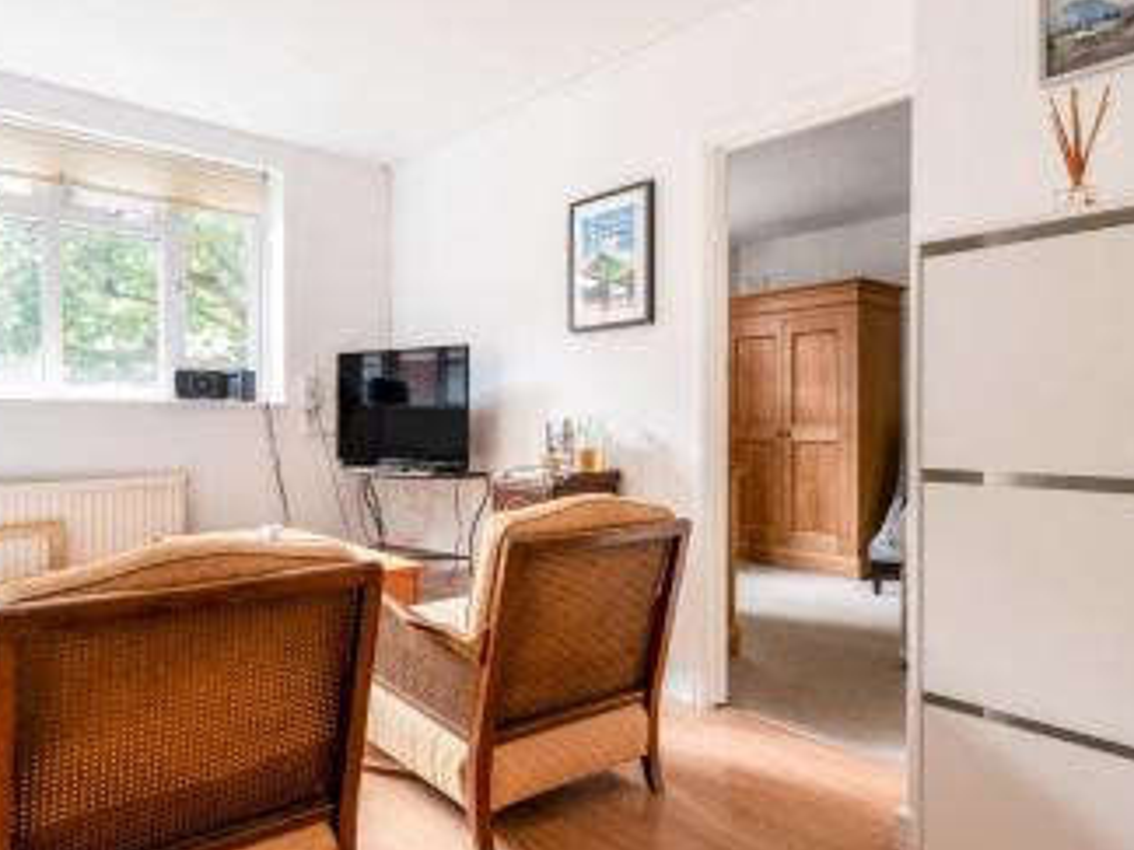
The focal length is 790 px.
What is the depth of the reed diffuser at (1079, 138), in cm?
166.0
